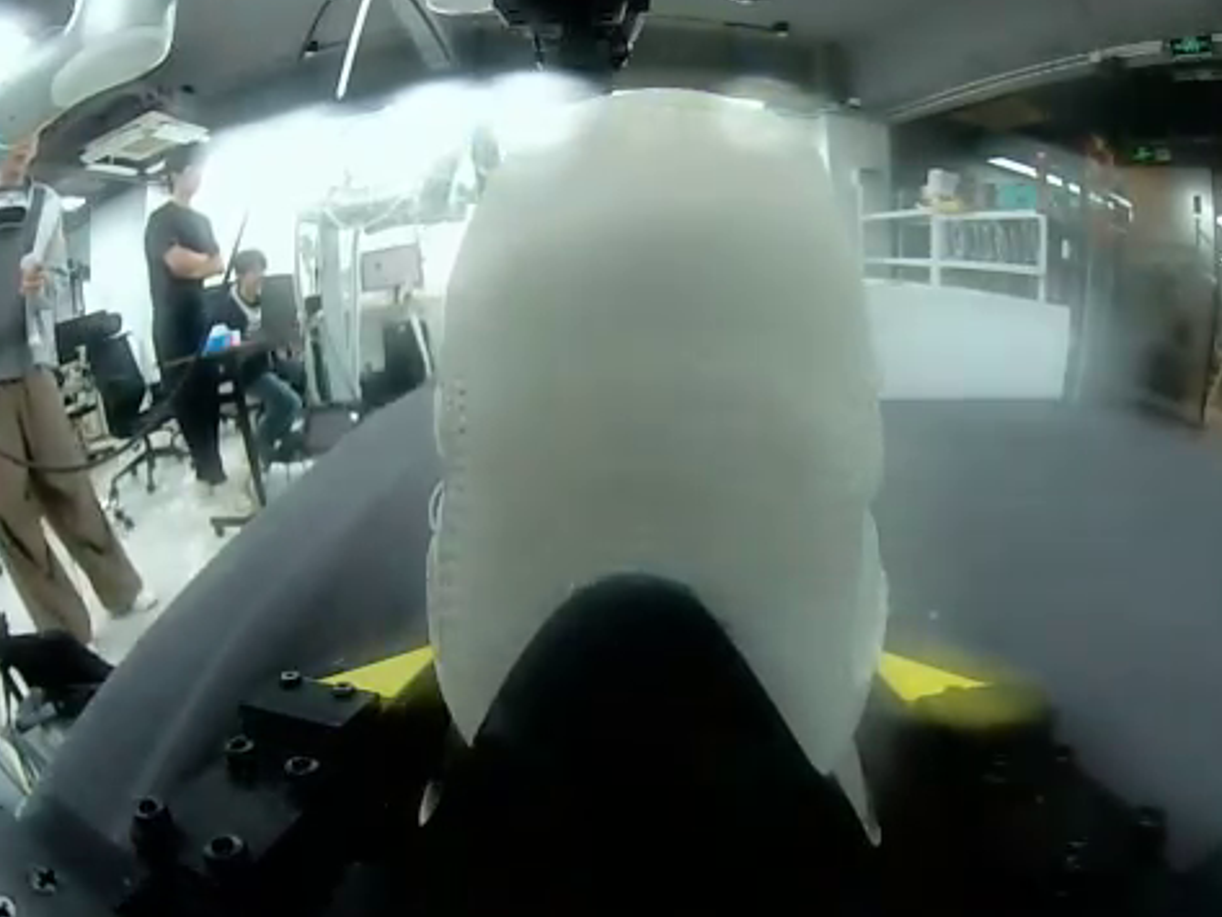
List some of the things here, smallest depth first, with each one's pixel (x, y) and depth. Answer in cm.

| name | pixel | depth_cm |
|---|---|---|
| white metal rack | [990, 241] | 304.3 |
| computer monitor | [396, 267] | 389.9 |

